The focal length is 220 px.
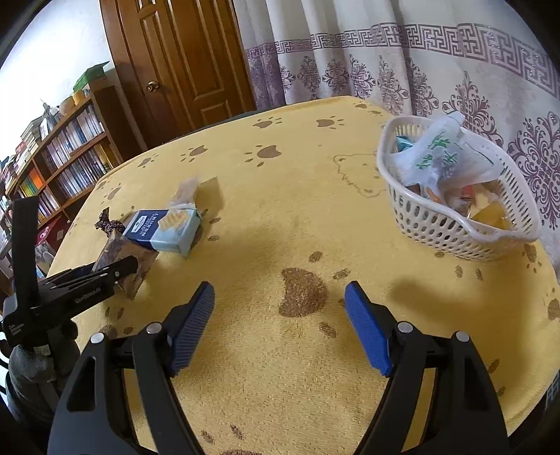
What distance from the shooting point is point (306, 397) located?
0.355 ft

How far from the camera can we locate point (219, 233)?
0.734 ft

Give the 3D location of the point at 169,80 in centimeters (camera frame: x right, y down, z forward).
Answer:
(-62.9, -86.4, 90.8)

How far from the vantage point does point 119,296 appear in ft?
0.613

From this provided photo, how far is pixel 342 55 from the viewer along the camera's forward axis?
45.1 cm

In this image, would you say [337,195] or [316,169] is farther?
[316,169]

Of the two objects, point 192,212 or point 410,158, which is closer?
point 410,158

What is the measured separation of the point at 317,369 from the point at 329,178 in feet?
0.679

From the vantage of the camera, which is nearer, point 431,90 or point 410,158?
point 410,158

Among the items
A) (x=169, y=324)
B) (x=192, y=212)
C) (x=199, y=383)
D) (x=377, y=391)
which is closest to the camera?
(x=169, y=324)

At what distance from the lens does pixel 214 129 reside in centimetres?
46.1

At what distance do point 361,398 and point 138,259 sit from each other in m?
0.249

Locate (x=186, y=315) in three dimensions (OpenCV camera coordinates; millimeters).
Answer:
(-40, 38, 83)

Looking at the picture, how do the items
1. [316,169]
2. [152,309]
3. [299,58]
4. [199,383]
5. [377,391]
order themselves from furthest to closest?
[299,58] → [316,169] → [152,309] → [199,383] → [377,391]

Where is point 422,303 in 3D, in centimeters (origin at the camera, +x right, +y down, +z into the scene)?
(11.2, 5.7, 13.1)

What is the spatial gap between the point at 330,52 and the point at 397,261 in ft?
1.951

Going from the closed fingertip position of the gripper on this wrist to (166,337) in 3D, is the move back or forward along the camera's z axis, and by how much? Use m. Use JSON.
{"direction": "back", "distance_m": 0.060}

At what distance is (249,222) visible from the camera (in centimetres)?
22.6

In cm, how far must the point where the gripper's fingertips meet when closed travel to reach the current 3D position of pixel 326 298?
4.7

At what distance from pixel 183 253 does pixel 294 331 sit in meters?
0.135

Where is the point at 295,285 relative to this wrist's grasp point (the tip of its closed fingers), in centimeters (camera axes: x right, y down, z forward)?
(1.3, 0.8, 3.9)

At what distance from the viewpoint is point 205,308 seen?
0.338 ft

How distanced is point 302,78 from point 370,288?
0.742 metres

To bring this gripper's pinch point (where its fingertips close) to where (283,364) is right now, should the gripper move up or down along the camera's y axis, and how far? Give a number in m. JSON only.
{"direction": "down", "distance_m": 0.057}

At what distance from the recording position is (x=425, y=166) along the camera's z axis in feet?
0.387

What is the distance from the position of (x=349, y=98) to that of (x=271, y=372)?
0.578 m

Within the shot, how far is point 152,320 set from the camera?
0.164 metres
